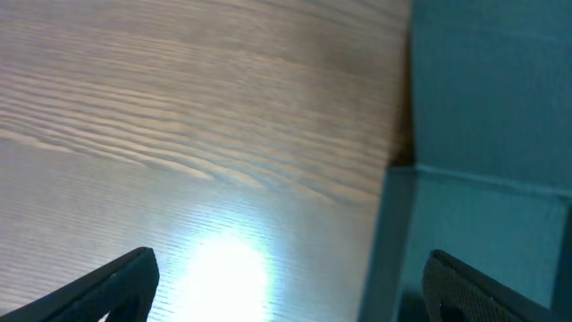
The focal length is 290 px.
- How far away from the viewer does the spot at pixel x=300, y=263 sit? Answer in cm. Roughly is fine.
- Somewhere near 31 cm.
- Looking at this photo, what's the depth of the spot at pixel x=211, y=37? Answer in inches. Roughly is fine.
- 13 in.
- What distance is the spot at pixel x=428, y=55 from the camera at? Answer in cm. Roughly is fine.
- About 29 cm from the camera.
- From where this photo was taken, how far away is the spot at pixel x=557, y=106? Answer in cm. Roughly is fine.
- Depth: 26 cm.
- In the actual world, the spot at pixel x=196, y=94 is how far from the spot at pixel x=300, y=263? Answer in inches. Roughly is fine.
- It comes to 9 in.
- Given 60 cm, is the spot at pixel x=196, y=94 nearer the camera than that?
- yes
